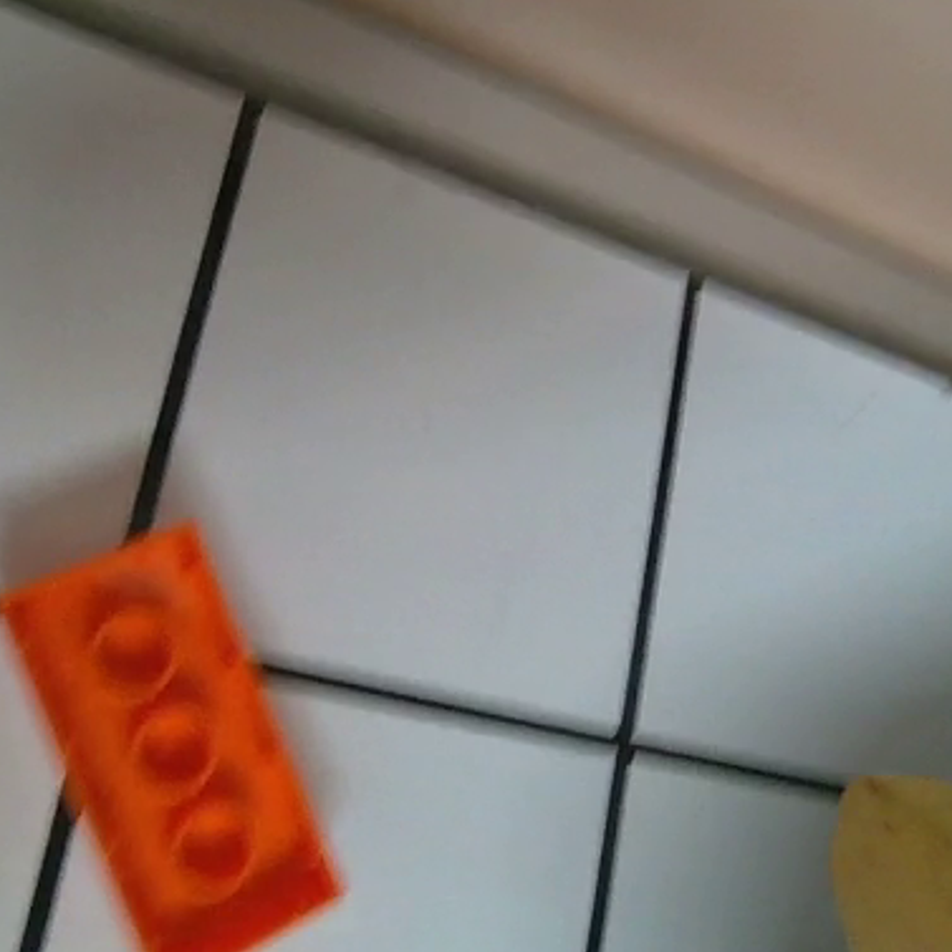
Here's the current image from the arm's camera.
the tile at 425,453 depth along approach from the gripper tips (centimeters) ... 9.7
